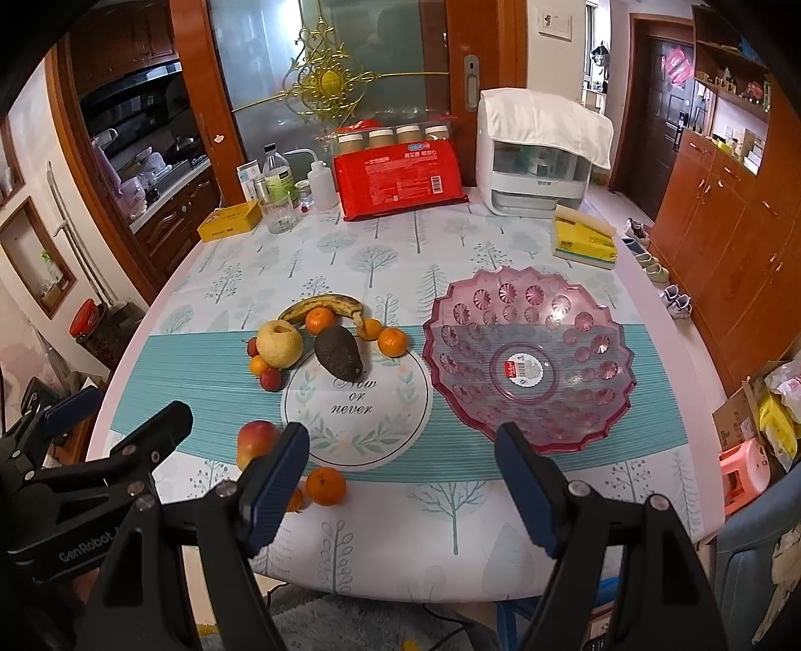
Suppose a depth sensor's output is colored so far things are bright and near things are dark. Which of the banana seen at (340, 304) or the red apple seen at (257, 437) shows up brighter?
the banana
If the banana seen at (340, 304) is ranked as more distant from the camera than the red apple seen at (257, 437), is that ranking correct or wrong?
correct
